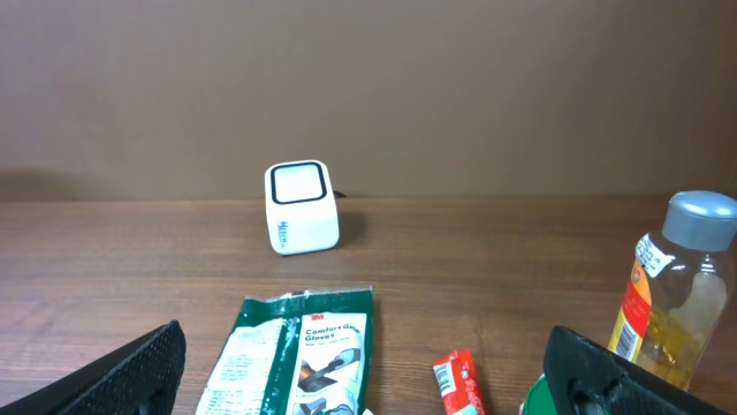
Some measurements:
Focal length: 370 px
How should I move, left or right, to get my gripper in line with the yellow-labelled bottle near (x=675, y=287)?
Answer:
right
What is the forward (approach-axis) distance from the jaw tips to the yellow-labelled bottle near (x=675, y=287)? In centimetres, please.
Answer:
10.8 centimetres along the approach axis.
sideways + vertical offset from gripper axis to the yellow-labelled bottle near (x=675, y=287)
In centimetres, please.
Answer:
Shift 18.2 centimetres to the right and 6.3 centimetres down.
